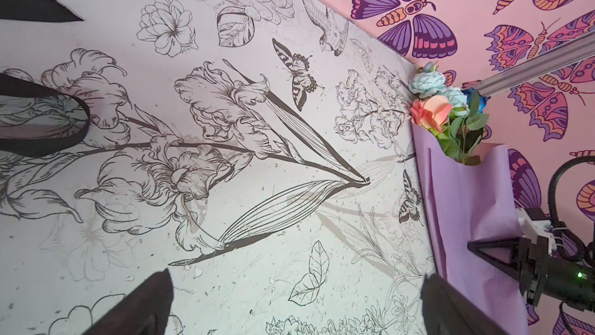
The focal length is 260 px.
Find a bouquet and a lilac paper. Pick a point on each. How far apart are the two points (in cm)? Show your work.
Bouquet: pixel (446, 109), depth ≈ 48.2 cm
Lilac paper: pixel (466, 193), depth ≈ 48.7 cm
Difference across the image ≈ 15.4 cm
Depth difference = 48.7 − 48.2 = 0.5 cm
Total distance = √(difference across the image² + depth difference²) = √(15.4² + 0.5²) = 15.4 cm
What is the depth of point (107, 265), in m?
0.182
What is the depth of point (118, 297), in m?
0.180
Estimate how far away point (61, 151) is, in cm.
18.4
